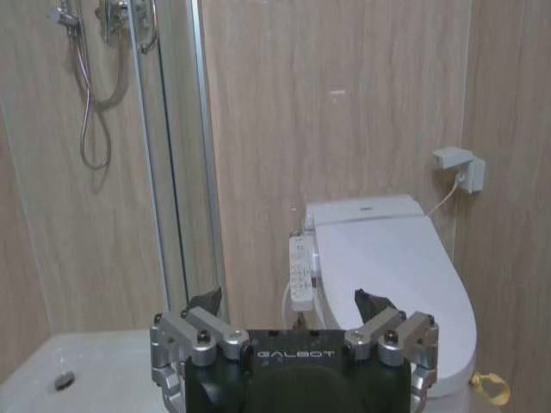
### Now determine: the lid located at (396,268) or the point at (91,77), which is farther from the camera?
the point at (91,77)

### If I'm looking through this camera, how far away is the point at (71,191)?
123.6 centimeters

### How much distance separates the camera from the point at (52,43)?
113.9 centimeters

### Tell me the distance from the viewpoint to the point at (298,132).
118.3 centimeters

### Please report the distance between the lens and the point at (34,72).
115.7 centimeters

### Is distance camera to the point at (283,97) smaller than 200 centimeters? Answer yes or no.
yes

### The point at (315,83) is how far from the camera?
115.3 centimeters

